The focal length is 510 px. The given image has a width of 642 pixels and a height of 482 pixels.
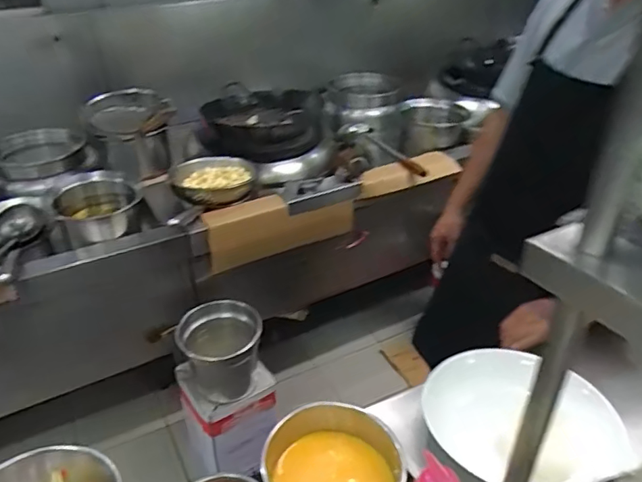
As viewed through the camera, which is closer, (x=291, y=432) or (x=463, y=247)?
(x=291, y=432)

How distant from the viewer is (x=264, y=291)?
69.89 inches

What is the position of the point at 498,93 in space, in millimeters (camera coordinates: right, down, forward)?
(410, -340, 1251)

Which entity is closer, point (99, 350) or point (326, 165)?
point (99, 350)

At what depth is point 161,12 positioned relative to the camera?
2004 millimetres

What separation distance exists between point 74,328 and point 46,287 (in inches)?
6.52

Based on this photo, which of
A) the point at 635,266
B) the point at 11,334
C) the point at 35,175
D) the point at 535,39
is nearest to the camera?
the point at 635,266

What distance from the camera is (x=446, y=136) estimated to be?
209.8cm

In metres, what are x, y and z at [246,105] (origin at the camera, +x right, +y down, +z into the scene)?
(-0.307, -0.548, 2.099)

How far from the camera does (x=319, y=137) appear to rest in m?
1.891

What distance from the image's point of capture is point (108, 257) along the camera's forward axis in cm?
136.6

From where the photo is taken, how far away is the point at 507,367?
2.650 ft

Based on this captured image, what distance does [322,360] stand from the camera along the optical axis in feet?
7.349

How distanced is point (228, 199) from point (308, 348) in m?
0.999

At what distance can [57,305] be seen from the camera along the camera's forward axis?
53.42 inches

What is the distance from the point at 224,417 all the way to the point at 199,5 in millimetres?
1640

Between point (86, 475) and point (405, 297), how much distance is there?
6.984 feet

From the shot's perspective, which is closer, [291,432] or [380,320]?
[291,432]

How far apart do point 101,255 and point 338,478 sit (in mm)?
946

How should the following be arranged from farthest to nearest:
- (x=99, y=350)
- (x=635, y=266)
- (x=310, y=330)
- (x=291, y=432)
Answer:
(x=310, y=330) → (x=99, y=350) → (x=291, y=432) → (x=635, y=266)

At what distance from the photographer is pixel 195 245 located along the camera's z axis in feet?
4.887

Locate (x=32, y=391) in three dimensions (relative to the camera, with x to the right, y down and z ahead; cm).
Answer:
(-86.8, 45.5, 145.8)

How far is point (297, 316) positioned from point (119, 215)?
757 millimetres
